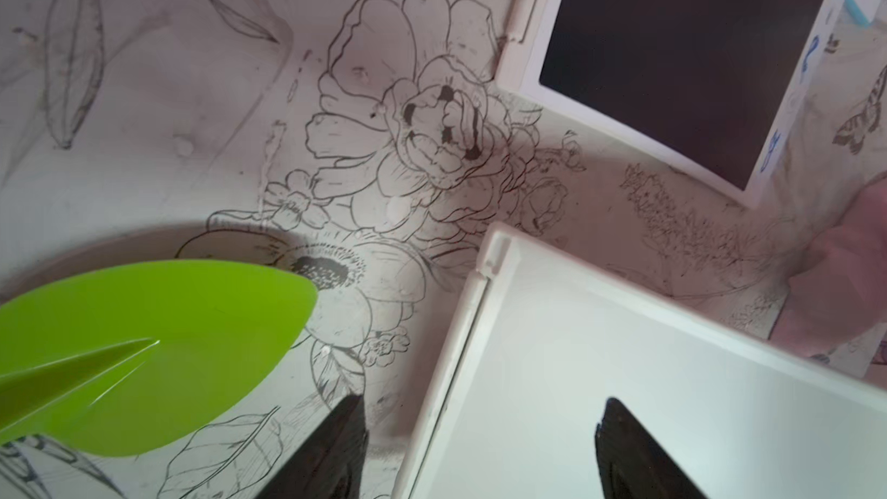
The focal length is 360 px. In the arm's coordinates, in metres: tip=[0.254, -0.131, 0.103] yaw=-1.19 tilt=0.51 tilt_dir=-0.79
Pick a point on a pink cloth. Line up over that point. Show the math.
Pink cloth: at (858, 276)
Going straight down, the gripper lands at: (395, 272)
Offset right in the picture ~ 0.387 m
Offset up in the picture ~ -0.066 m
Picture right, in the arm's axes = (cos(yaw), sin(yaw)) = (cos(-1.19), sin(-1.19)) = (0.372, -0.928)
Picture up, in the arm's axes = (-sin(yaw), cos(yaw)) = (0.928, 0.372)
Move = offset right * picture right + offset up * picture up = 0.387 * (0.372, -0.928) + (-0.066) * (0.928, 0.372) = (0.083, -0.384) m
Goal = tip + move = (0.254, -0.131) + (0.083, -0.384) = (0.337, -0.515) m
Length of the move = sqrt(0.083**2 + (-0.384)**2) = 0.393 m
Lined up to begin with (within 0.02 m)? 0.393 >= 0.02, so no
